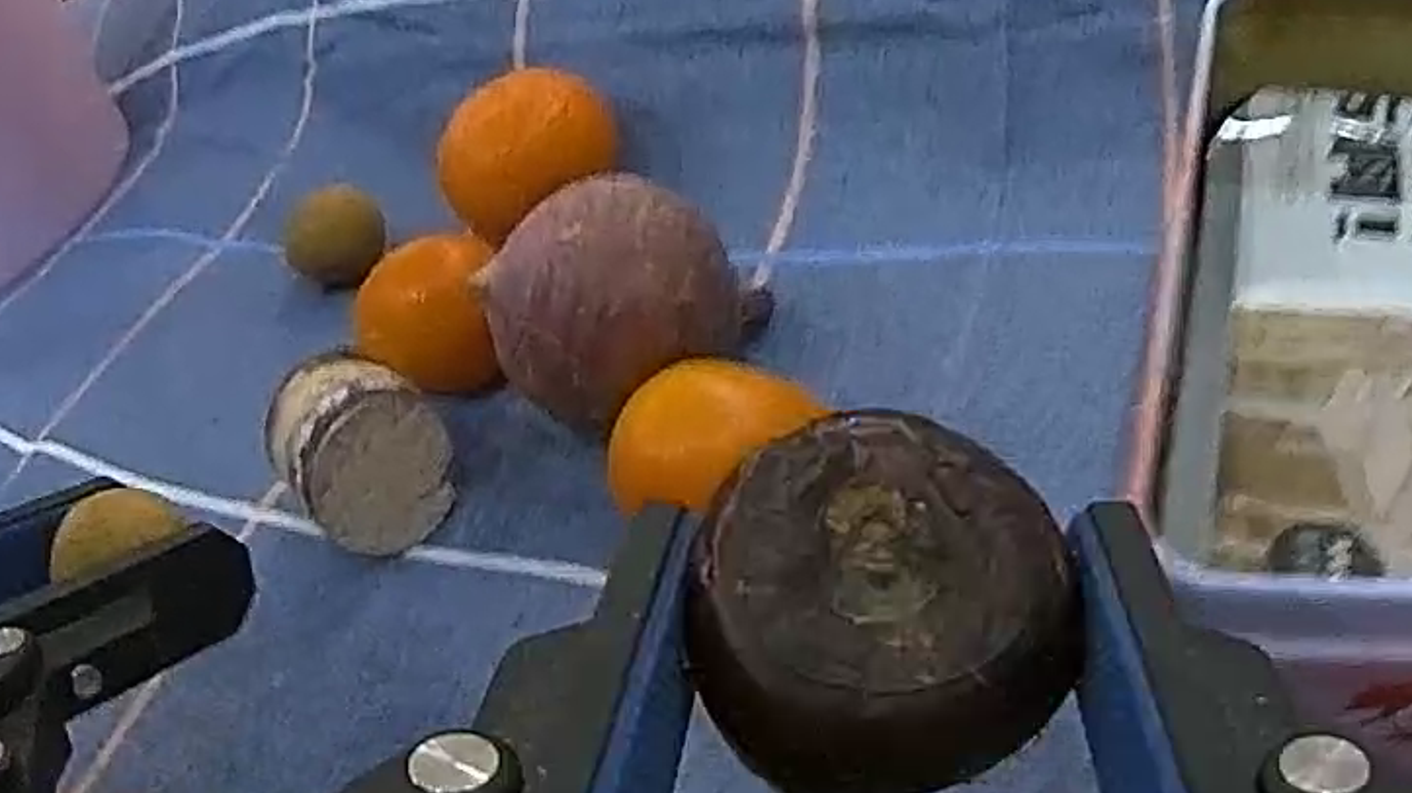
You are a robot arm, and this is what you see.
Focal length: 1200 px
In a frame centered on the dark brown fruit at pixel (877, 584) with image x pointing right, is the x coordinate of the green-brown fruit at pixel (118, 522) negative or positive?
negative

Seen from the reverse side of a transparent slide of this photo, which side of the dark brown fruit at pixel (877, 584) is the green-brown fruit at pixel (118, 522) on: left or right?
right

If you ran a tape measure from the lens to each object, which of the green-brown fruit at pixel (118, 522) or the dark brown fruit at pixel (877, 584) would give the smaller reading?
the dark brown fruit

Relative to the green-brown fruit at pixel (118, 522), does the dark brown fruit at pixel (877, 584) belong to the foreground or the background of the shot?
the foreground

